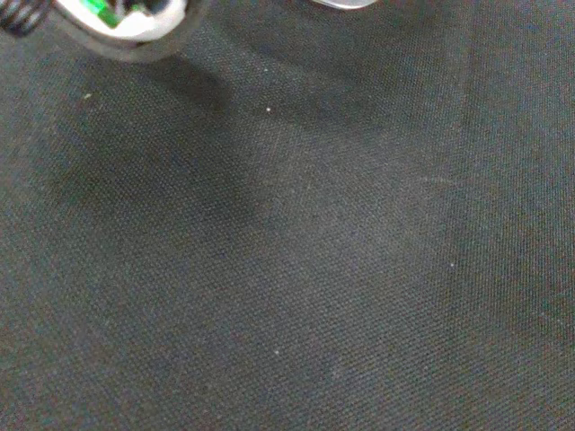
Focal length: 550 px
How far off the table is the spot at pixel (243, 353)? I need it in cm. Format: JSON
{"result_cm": 0.0}
